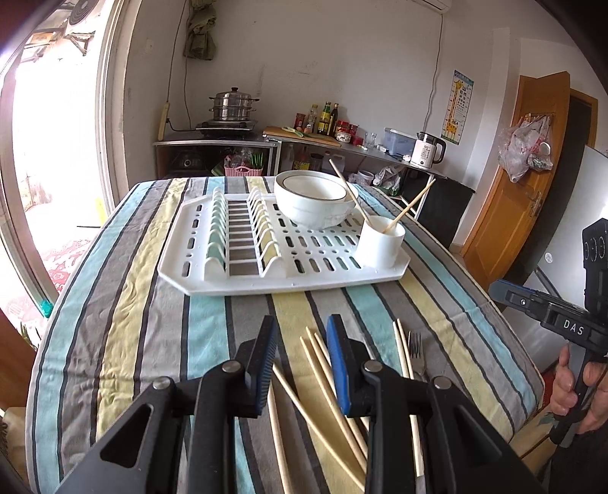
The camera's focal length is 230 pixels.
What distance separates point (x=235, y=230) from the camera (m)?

0.384 meters

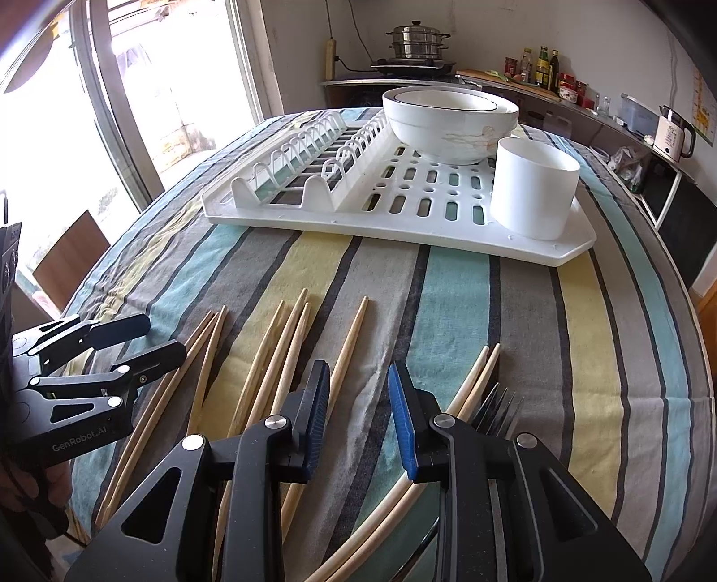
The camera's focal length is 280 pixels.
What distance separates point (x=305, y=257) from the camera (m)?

0.198 meters

